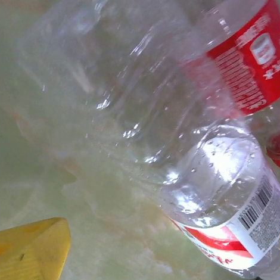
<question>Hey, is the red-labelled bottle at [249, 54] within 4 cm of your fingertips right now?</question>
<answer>No.</answer>
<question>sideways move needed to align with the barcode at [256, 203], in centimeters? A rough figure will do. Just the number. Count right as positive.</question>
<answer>+4</answer>
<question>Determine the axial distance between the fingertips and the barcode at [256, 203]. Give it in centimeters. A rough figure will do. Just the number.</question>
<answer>2</answer>
